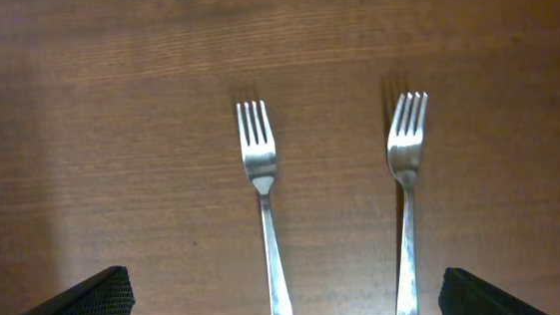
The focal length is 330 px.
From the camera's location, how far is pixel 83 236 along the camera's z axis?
0.843ft

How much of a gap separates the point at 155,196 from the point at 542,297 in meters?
0.32

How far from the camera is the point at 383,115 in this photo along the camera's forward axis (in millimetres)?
250

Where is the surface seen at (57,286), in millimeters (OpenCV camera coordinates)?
(-180, 104, 259)

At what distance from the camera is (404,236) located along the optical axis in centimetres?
25.1

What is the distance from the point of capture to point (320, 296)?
0.839ft

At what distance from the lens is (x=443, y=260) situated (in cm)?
25.4

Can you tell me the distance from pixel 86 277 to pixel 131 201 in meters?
0.07

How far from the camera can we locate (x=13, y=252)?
258mm

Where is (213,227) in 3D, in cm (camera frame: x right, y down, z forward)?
(-5.3, 5.6, 25.5)

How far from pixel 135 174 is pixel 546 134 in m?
0.32

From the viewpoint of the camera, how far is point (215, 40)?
0.25 m

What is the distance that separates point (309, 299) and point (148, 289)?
0.427ft

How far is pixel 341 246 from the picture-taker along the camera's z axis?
25.4cm

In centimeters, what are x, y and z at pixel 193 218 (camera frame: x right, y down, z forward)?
(-6.8, 4.8, 25.5)

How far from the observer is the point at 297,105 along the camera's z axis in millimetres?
251

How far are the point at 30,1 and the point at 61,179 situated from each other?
0.460ft

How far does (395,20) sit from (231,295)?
0.823ft
